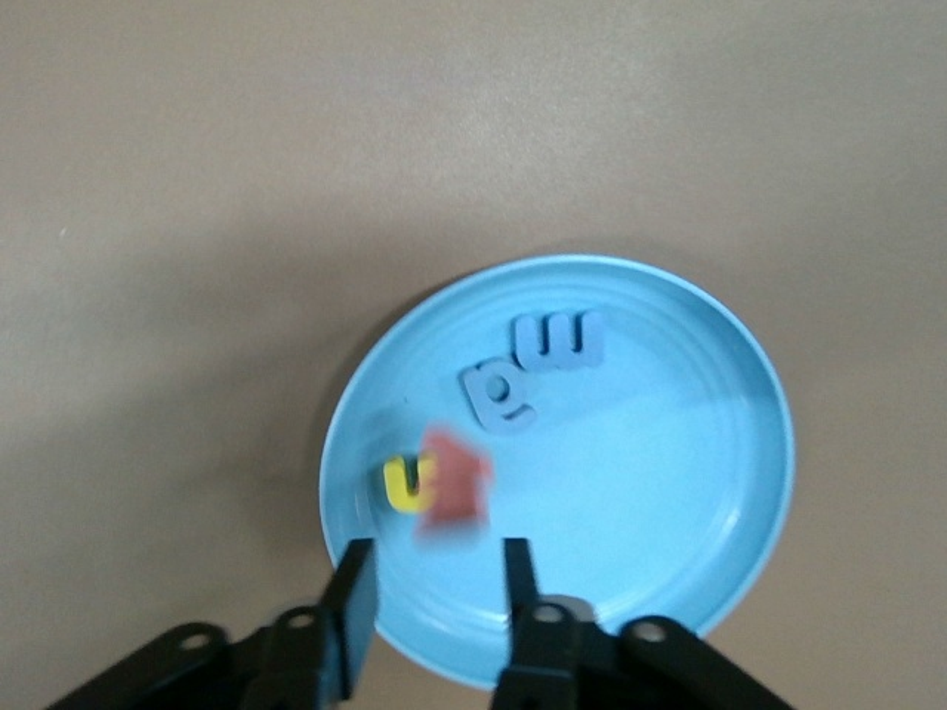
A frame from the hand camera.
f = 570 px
In the photo, the small blue toy letter seen at (494, 385) is found to the right of the gripper.
The blue plate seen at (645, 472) is located 12.7 cm from the end effector's fingertips.
The approach depth from the fingertips to the small blue toy letter seen at (494, 385) is about 8.0 cm.
